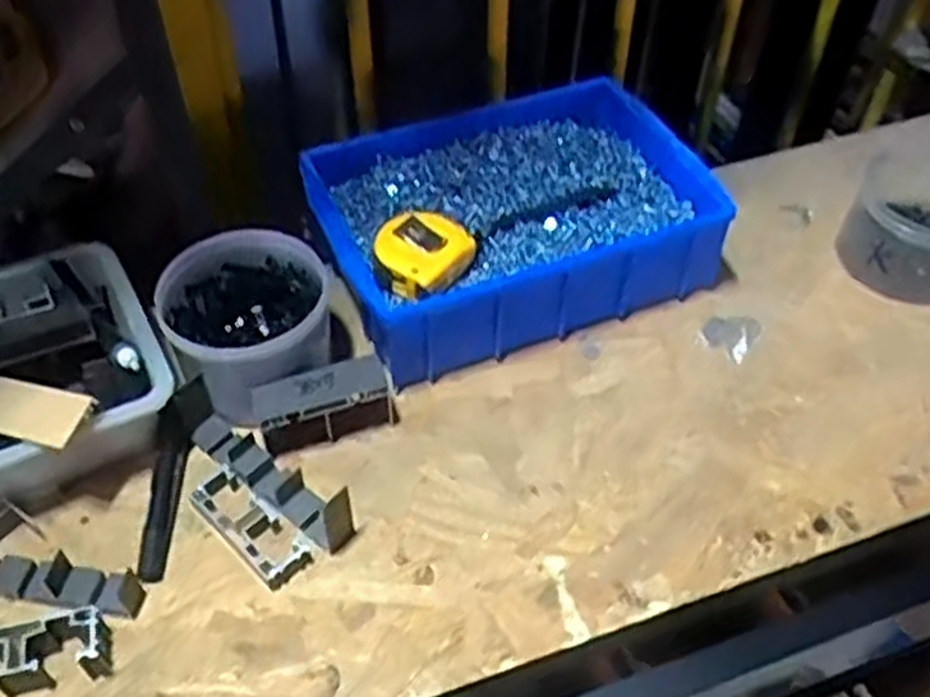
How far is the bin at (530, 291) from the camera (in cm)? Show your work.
Endpoints: (342, 278), (699, 159)
True size ≈ 30.4 cm
Apparent size = √((699 − 342)² + (278 − 159)²) = 376 px
Focal length ≈ 910 px
Distance = focal length × true size ÷ apparent size = 910 × 30.4 ÷ 376 = 73.6 cm
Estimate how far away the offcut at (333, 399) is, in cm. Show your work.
Endpoints: (258, 423), (391, 385)
True size ≈ 9.6 cm
Apparent size = √((391 − 258)² + (423 − 385)²) = 138 px
Distance = focal length × true size ÷ apparent size = 910 × 9.6 ÷ 138 = 63.3 cm
